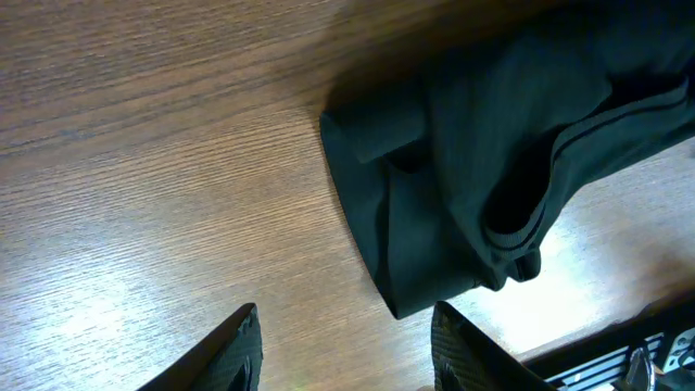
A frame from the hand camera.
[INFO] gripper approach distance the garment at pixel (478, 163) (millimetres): 122
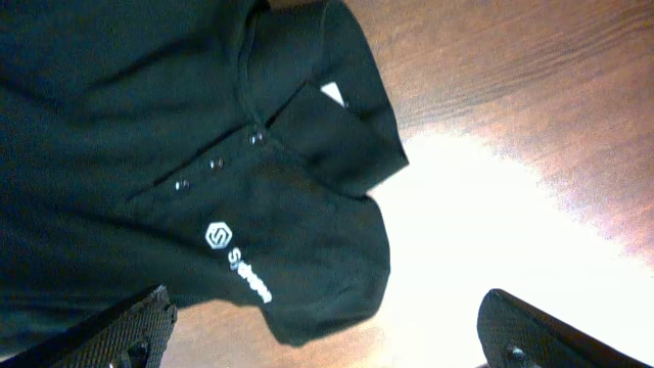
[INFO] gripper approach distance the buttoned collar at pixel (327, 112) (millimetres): 230
